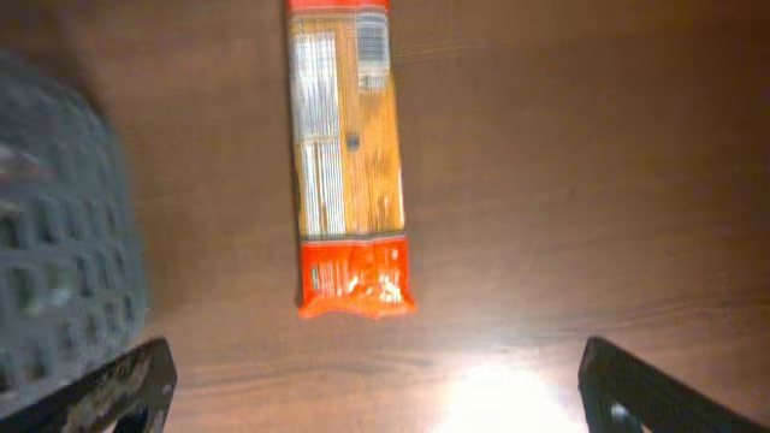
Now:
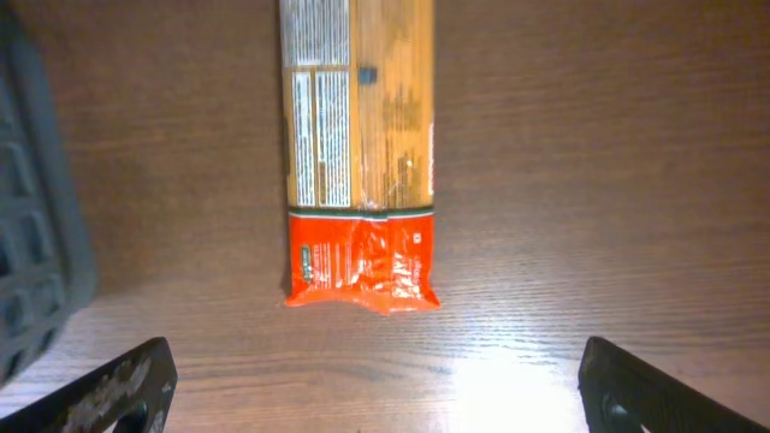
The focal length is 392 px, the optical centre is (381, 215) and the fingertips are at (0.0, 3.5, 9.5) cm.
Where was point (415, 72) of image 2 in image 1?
[385, 138]
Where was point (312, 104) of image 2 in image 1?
[315, 163]
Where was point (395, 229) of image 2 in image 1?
[378, 247]
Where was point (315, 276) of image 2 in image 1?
[322, 287]
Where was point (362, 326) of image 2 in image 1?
[358, 329]
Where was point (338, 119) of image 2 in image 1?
[334, 173]
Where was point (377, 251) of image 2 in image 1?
[366, 265]
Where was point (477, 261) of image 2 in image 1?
[441, 271]
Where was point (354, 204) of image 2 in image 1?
[348, 231]
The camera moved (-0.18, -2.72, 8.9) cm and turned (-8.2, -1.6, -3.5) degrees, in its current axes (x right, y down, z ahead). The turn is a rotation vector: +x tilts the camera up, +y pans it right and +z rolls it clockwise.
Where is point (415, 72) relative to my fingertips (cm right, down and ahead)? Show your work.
In image 1: (385, 138)
Lens distortion: small
Corrected for the turn = (385, 138) rotated by (8.2, 1.6, 3.5) degrees = (403, 78)
Shift in x = 403 - 415 = -12 px
Pixels from centre = 403 - 381 = 22 px
Depth = (focal length * move right - pixels from centre * move ahead) / shift = (392 * (-0.18) - 22 * 8.9) / (-12) = (-70.56 - 195.8) / (-12) = -266.36 / (-12) = 22.2 cm
Right of the camera = (x - centre x) * depth / focal length = (415 - 381) * 22.2 / 392 = 1.9 cm
Down from the camera = (y - centre y) * depth / focal length = (72 - 215) * 22.2 / 392 = -8.1 cm
From the fingertips = (right, down, depth) - fingertips = (1.9, -8.1, 22.2) - (0.0, 3.5, 9.5) = (1.9, -11.6, 12.7) cm
If I closed now, would that point be between the fingertips? no
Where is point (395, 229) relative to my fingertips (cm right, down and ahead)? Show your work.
In image 1: (378, 247)
Lens distortion: small
Corrected for the turn = (378, 247) rotated by (8.2, 1.6, 3.5) degrees = (389, 191)
Shift in y = 191 - 229 = -38 px
Pixels from centre = 191 - 215 = -24 px
Depth = (focal length * move down - pixels from centre * move ahead) / shift = (392 * (-2.72) - (-24) * 8.9) / (-38) = (-1066.24 - (-213.6)) / (-38) = -852.64 / (-38) = 22.4 cm
Right of the camera = (x - centre x) * depth / focal length = (395 - 381) * 22.4 / 392 = 0.8 cm
Down from the camera = (y - centre y) * depth / focal length = (229 - 215) * 22.4 / 392 = 0.8 cm
From the fingertips = (right, down, depth) - fingertips = (0.8, 0.8, 22.4) - (0.0, 3.5, 9.5) = (0.8, -2.7, 12.9) cm
If I closed now, would that point be between the fingertips? no
